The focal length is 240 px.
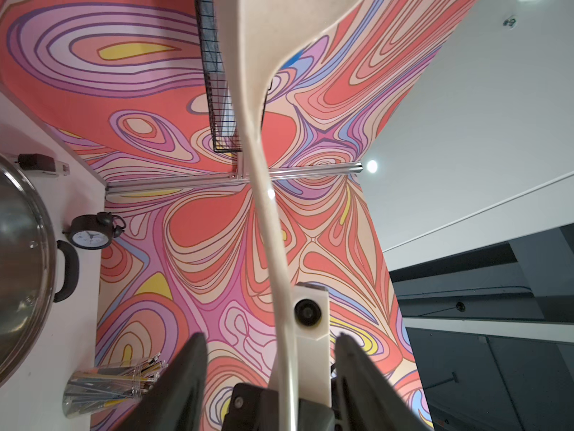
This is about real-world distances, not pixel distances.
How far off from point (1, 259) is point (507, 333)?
231.0cm

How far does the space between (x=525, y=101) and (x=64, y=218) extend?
1969mm

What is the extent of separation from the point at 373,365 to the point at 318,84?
2.162 feet

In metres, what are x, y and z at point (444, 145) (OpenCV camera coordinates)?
(1.015, -0.424, 1.614)

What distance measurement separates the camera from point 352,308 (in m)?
0.84

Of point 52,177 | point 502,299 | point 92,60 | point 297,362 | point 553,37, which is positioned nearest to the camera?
point 297,362

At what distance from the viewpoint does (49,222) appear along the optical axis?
333 mm

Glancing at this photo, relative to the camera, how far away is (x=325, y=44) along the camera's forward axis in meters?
0.53

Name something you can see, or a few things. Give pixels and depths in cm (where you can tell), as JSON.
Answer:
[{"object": "alarm clock", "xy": [90, 232], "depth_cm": 54.5}, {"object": "cream ladle", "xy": [265, 209]}]

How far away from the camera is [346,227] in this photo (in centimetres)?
94.5

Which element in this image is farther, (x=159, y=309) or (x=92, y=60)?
(x=159, y=309)

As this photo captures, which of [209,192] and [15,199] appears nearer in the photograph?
[15,199]

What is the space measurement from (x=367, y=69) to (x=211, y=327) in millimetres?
811

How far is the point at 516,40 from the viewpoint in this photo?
1243mm

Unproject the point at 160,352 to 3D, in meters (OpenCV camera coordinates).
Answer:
(-0.369, 0.375, 0.686)

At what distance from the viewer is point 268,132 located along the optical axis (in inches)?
29.35

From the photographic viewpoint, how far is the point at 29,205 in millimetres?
312

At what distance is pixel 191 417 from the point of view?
0.260 feet
